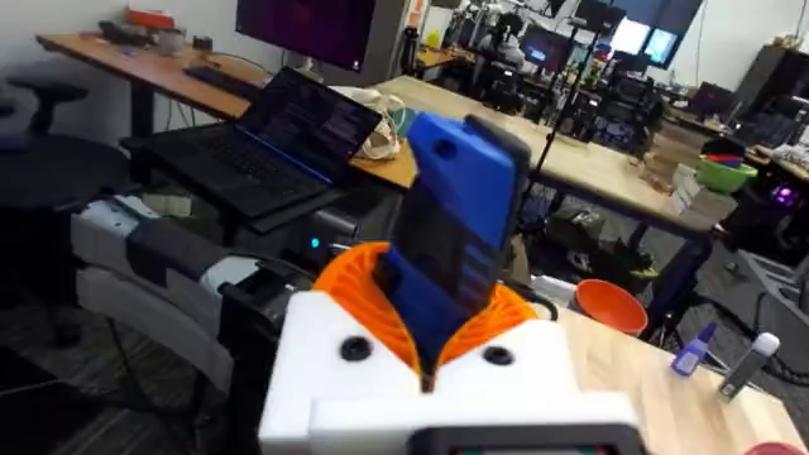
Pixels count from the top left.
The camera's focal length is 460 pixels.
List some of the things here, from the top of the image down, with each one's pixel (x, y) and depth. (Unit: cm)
orange box: [151, 19]; 200.8 cm
computer monitor: [336, 33]; 182.9 cm
computer monitor: [630, 37]; 545.2 cm
computer monitor: [660, 47]; 538.0 cm
computer monitor: [545, 48]; 437.5 cm
computer monitor: [623, 62]; 545.2 cm
black keyboard: [245, 90]; 182.8 cm
computer monitor: [709, 99]; 533.4 cm
black laptop: [298, 139]; 106.1 cm
black keyboard: [244, 156]; 102.1 cm
green bowl: [717, 177]; 197.3 cm
orange bowl: [611, 305]; 102.8 cm
gray marker: [766, 344]; 74.7 cm
purple glue bottle: [689, 358]; 81.0 cm

